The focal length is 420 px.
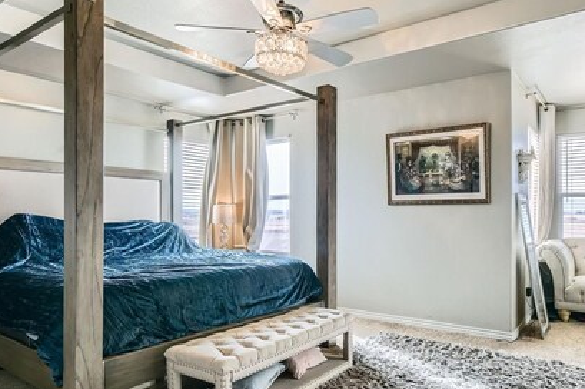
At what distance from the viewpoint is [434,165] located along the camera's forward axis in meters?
4.22

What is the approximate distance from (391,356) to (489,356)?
2.55 feet

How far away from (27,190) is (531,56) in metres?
4.55

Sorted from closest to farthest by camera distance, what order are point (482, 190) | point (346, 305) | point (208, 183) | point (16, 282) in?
point (16, 282)
point (482, 190)
point (346, 305)
point (208, 183)

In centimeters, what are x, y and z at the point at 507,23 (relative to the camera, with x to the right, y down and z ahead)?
(155, -123, 293)

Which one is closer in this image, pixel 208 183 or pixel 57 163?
pixel 57 163

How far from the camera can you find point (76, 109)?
6.94 ft

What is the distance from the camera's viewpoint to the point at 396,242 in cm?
448

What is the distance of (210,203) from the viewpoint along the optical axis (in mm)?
5730

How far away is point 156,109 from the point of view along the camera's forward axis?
5278 millimetres

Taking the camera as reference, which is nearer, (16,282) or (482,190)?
(16,282)

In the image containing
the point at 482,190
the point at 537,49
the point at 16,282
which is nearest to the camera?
the point at 16,282

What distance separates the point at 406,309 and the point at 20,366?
3313 millimetres

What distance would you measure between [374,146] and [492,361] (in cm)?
255

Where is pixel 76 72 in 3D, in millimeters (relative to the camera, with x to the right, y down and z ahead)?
(-1004, -572, 2121)

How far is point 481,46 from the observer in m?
3.24

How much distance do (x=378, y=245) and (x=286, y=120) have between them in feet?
6.72

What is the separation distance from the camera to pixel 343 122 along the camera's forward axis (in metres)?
4.98

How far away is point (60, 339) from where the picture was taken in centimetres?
217

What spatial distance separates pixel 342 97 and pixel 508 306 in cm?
287

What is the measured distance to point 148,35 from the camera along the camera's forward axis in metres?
2.50

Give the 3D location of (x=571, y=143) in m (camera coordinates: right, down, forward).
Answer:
(3.60, -0.65, 5.10)

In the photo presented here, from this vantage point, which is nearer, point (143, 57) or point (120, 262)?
point (120, 262)
